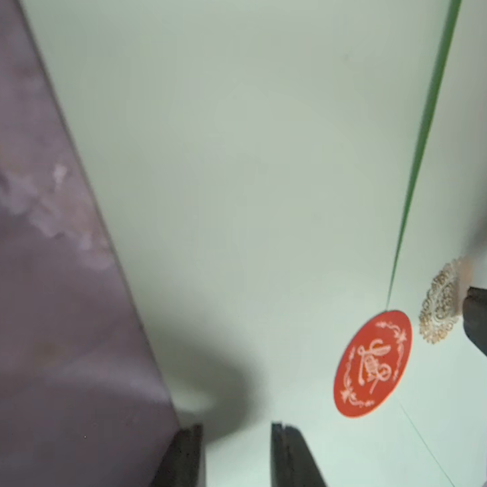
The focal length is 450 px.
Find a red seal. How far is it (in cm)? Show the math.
Pixel: (374, 359)
Edge pixels: (352, 417), (392, 310)
Size in the image = √((392 - 352)² + (417 - 310)²) = 114 px
Real size ≈ 3.1 cm
Distance from the camera = focal length · real size / size in the image = 450 · 3.1 / 114 = 12.2 cm
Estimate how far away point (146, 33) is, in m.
0.07
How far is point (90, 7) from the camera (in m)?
0.06
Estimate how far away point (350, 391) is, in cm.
12.1
